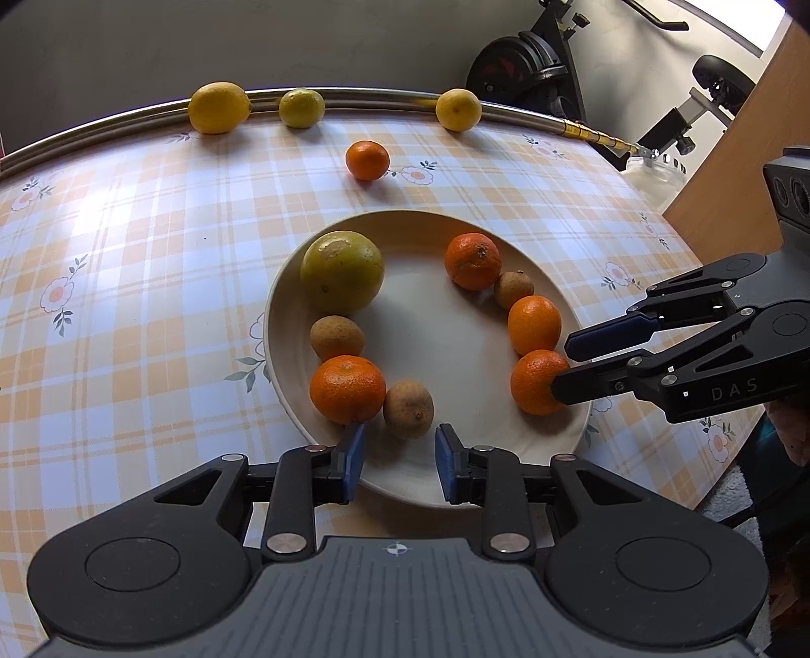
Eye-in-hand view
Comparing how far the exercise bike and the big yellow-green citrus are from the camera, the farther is the exercise bike.
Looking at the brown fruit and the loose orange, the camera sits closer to the brown fruit.
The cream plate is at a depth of 229 mm.
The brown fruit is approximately 25 mm in width.
